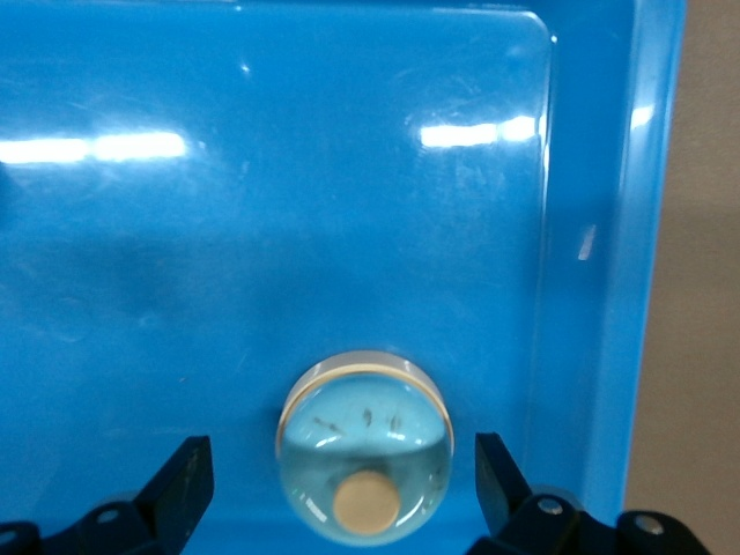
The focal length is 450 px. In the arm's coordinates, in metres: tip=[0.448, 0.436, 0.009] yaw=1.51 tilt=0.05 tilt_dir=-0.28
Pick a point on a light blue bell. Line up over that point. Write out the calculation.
Light blue bell: at (363, 446)
Spot straight below the gripper: (343, 442)
Error right in the image ≈ 0.008 m
Error up in the image ≈ 0.012 m
Image right, in the arm's axes = (cos(yaw), sin(yaw)) = (cos(1.51), sin(1.51)) = (0.061, 0.998)
Image up, in the arm's axes = (-sin(yaw), cos(yaw)) = (-0.998, 0.061)
Move = error right × image right + error up × image up = 0.008 × (0.061, 0.998) + 0.012 × (-0.998, 0.061) = (-0.011, 0.009) m
Target = tip + move = (0.448, 0.436) + (-0.011, 0.009) = (0.437, 0.445) m
Length of the move = √((-0.011)² + 0.009²) = 0.014 m
Lined up before moving (within 0.02 m)? 0.014 < 0.02, so yes
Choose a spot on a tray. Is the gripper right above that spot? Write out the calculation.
Tray: at (231, 231)
Spot straight below the gripper: (343, 442)
Error right in the image ≈ -0.038 m
Error up in the image ≈ 0.077 m
Image right, in the arm's axes = (cos(yaw), sin(yaw)) = (cos(1.51), sin(1.51)) = (0.061, 0.998)
Image up, in the arm's axes = (-sin(yaw), cos(yaw)) = (-0.998, 0.061)
Move = error right × image right + error up × image up = -0.038 × (0.061, 0.998) + 0.077 × (-0.998, 0.061) = (-0.079, -0.033) m
Target = tip + move = (0.448, 0.436) + (-0.079, -0.033) = (0.369, 0.403) m
Length of the move = √((-0.079)² + (-0.033)²) = 0.086 m
Lined up (within 0.02 m)? 0.086 ≥ 0.02, so no
